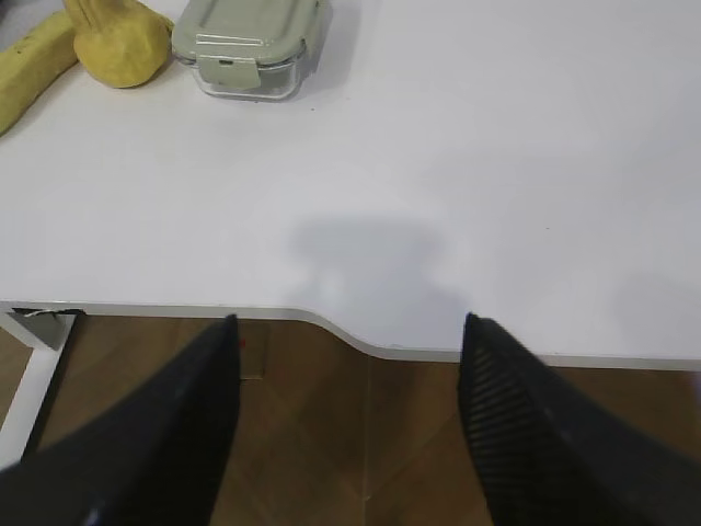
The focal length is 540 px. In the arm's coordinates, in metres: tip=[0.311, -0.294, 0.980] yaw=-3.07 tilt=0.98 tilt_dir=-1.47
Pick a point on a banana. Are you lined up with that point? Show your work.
Banana: pixel (29, 72)
Spot straight below the gripper: (358, 480)
Offset right in the image ~ -0.261 m
Offset up in the image ~ 0.309 m
Image right, in the arm's axes = (cos(yaw), sin(yaw)) = (cos(-3.07), sin(-3.07)) = (-0.997, -0.072)
Image up, in the arm's axes = (-sin(yaw), cos(yaw)) = (0.072, -0.997)
Move = offset right * image right + offset up * image up = -0.261 * (-0.997, -0.072) + 0.309 * (0.072, -0.997) = (0.282, -0.289) m
Goal = tip + move = (0.311, -0.294) + (0.282, -0.289) = (0.593, -0.583) m
Distance to move = sqrt(0.282**2 + (-0.289)**2) = 0.404 m
Lined up (within 0.02 m)? 0.404 >= 0.02, so no
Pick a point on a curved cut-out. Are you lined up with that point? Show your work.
Curved cut-out: pixel (372, 345)
Spot straight below the gripper: (358, 480)
Offset right in the image ~ 0.010 m
Offset up in the image ~ 0.073 m
Image right, in the arm's axes = (cos(yaw), sin(yaw)) = (cos(-3.07), sin(-3.07)) = (-0.997, -0.072)
Image up, in the arm's axes = (-sin(yaw), cos(yaw)) = (0.072, -0.997)
Move = offset right * image right + offset up * image up = 0.010 * (-0.997, -0.072) + 0.073 * (0.072, -0.997) = (-0.005, -0.074) m
Goal = tip + move = (0.311, -0.294) + (-0.005, -0.074) = (0.306, -0.368) m
Distance to move = sqrt((-0.005)**2 + (-0.074)**2) = 0.074 m
Lined up (within 0.02 m)? 0.074 >= 0.02, so no
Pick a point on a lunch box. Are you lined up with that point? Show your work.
Lunch box: pixel (251, 44)
Spot straight below the gripper: (358, 480)
Offset right in the image ~ -0.071 m
Offset up in the image ~ 0.288 m
Image right, in the arm's axes = (cos(yaw), sin(yaw)) = (cos(-3.07), sin(-3.07)) = (-0.997, -0.072)
Image up, in the arm's axes = (-sin(yaw), cos(yaw)) = (0.072, -0.997)
Move = offset right * image right + offset up * image up = -0.071 * (-0.997, -0.072) + 0.288 * (0.072, -0.997) = (0.092, -0.282) m
Goal = tip + move = (0.311, -0.294) + (0.092, -0.282) = (0.403, -0.576) m
Distance to move = sqrt(0.092**2 + (-0.282)**2) = 0.297 m
Lined up (within 0.02 m)? 0.297 >= 0.02, so no
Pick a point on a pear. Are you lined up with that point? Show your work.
Pear: pixel (115, 44)
Spot straight below the gripper: (358, 480)
Offset right in the image ~ -0.181 m
Offset up in the image ~ 0.313 m
Image right, in the arm's axes = (cos(yaw), sin(yaw)) = (cos(-3.07), sin(-3.07)) = (-0.997, -0.072)
Image up, in the arm's axes = (-sin(yaw), cos(yaw)) = (0.072, -0.997)
Move = offset right * image right + offset up * image up = -0.181 * (-0.997, -0.072) + 0.313 * (0.072, -0.997) = (0.203, -0.299) m
Goal = tip + move = (0.311, -0.294) + (0.203, -0.299) = (0.514, -0.593) m
Distance to move = sqrt(0.203**2 + (-0.299)**2) = 0.361 m
Lined up (within 0.02 m)? 0.361 >= 0.02, so no
